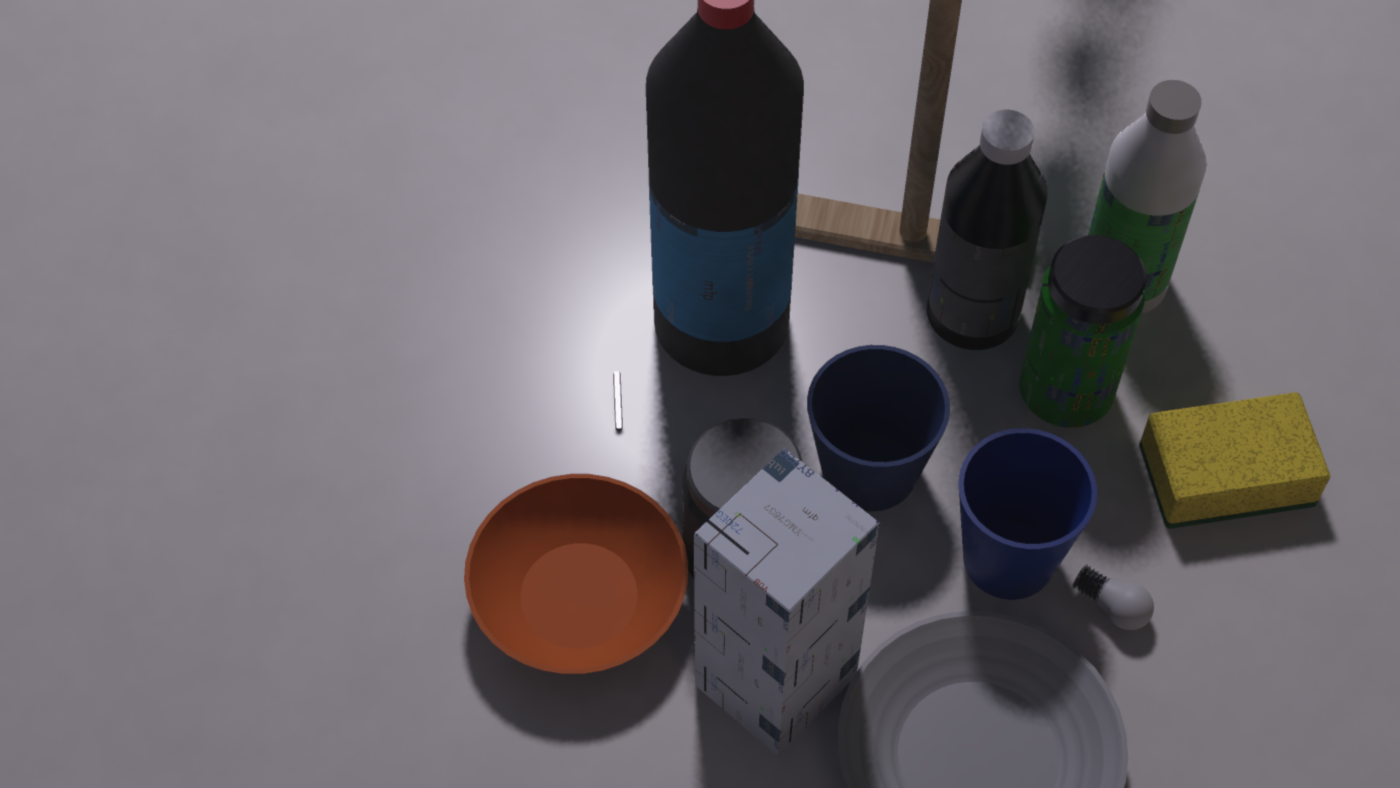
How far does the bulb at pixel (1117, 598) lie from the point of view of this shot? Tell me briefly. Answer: About 4.1 ft.
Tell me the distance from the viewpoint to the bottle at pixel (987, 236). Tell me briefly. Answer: I'd estimate 4.1 ft.
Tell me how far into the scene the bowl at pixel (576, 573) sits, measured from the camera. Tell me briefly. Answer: It's roughly 4.2 ft from the lens.
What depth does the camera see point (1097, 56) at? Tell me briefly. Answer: I'd estimate 4.9 ft.
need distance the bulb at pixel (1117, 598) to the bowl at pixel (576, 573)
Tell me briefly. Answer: About 1.0 ft apart.
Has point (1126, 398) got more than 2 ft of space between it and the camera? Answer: Yes
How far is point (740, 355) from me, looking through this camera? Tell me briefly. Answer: Somewhere near 4.4 ft.
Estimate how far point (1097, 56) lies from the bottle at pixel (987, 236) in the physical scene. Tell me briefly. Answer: roughly 1.0 ft
